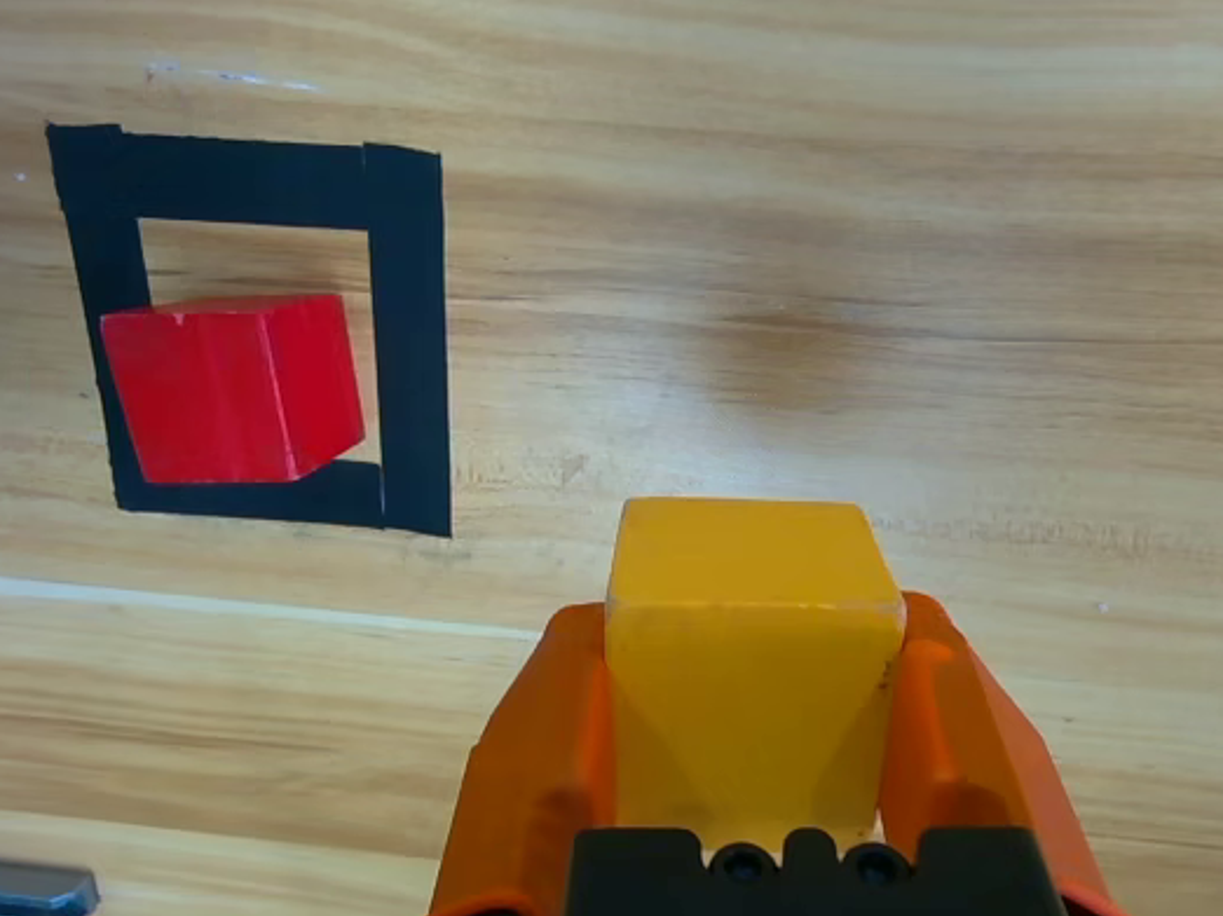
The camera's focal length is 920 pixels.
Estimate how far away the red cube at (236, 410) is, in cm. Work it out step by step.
Physical span ≈ 4.2 cm
Endpoints: (223, 300), (246, 484)
Apparent span = sqrt((246 - 223)^2 + (484 - 300)^2) = 185 px
Depth = focal length * physical span / apparent span = 920 * 4.2 / 185 = 20.9 cm
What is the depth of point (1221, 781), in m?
0.279
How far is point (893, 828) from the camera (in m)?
0.127
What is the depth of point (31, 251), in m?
0.243
